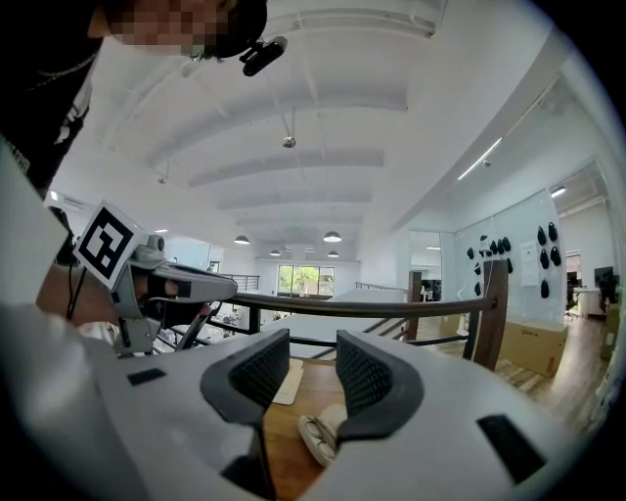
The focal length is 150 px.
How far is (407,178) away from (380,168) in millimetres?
1329

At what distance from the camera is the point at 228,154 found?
104.04 inches

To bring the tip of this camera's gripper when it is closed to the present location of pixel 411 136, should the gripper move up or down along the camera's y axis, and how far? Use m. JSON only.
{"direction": "up", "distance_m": 1.698}

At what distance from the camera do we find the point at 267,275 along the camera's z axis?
20.210 ft

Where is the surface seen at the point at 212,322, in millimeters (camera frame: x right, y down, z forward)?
(-671, 448, 830)

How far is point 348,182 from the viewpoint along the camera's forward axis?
11.606 ft

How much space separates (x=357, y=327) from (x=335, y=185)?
336.7 cm

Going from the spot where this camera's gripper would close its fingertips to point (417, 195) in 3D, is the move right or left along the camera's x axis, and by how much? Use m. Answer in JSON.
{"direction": "right", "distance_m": 1.353}

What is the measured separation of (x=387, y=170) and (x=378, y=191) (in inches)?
30.69

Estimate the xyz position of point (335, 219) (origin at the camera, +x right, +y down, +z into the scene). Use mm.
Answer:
(811, -1328, 5375)

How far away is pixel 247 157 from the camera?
2.807 metres

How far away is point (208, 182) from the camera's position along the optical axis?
3.321 m

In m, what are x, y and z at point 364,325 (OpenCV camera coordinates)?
(0.744, 1.017, 1.975)

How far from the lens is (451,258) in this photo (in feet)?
9.005

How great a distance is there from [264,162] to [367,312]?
3632mm

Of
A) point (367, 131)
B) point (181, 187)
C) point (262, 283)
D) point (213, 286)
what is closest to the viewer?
point (213, 286)

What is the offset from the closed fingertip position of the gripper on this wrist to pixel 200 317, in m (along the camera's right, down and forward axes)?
(-0.160, 0.038, 0.071)

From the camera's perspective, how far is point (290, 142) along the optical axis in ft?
5.291

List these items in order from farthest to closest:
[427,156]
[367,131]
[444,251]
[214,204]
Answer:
[214,204] → [444,251] → [367,131] → [427,156]

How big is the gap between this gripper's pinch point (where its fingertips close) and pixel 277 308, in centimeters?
73.4

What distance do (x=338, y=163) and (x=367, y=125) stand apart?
3.299 feet

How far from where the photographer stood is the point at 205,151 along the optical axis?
96.00 inches

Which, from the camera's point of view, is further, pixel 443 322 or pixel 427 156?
pixel 443 322

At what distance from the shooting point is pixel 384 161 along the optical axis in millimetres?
2690

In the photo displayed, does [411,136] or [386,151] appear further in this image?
[386,151]

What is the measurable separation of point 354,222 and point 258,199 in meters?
3.446

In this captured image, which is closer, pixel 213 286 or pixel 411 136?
pixel 213 286
